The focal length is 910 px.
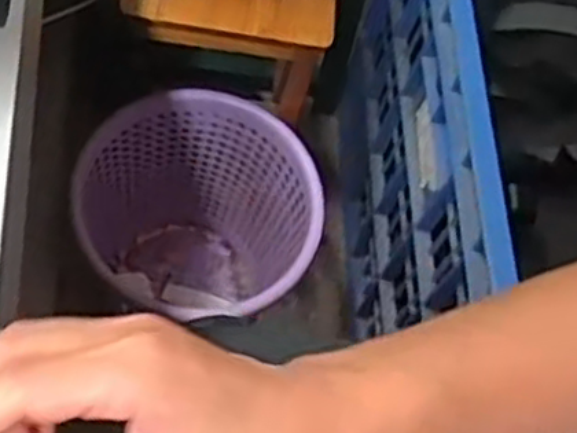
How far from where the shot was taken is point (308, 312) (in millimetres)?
1185

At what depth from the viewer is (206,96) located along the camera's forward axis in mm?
1027

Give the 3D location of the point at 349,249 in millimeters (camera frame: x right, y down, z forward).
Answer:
(77, 41, 1279)

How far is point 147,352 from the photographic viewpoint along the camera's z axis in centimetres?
31.0

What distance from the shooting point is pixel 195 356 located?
1.050 feet

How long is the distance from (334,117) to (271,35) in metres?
0.47

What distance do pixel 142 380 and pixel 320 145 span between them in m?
1.09

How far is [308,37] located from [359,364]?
602 mm

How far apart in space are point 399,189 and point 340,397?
30.21 inches

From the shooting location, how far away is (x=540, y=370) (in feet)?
1.33

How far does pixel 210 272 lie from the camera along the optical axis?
1.23 m

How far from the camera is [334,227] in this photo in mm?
1300

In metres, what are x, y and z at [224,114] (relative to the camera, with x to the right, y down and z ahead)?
(-0.076, -0.119, 1.049)

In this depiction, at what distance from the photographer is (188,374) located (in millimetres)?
315

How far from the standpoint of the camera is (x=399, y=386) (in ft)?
1.19

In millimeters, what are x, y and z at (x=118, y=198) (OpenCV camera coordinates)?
(-232, -24, 1215)
